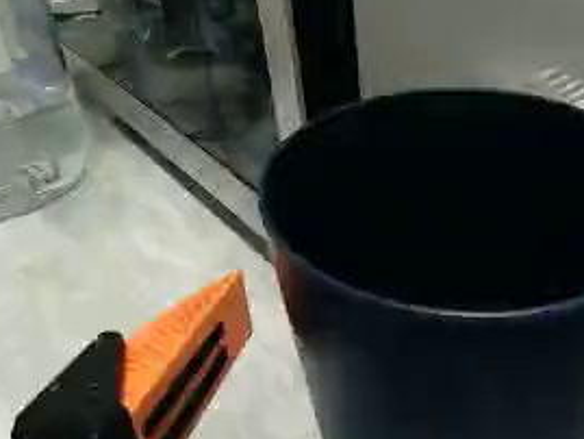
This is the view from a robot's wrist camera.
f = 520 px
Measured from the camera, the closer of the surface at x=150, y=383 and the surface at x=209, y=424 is the surface at x=150, y=383.
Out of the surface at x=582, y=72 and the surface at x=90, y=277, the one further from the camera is the surface at x=90, y=277.
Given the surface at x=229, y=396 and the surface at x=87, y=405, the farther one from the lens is the surface at x=229, y=396.
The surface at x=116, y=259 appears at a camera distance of 398mm.
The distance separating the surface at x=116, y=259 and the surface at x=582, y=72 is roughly 346mm.
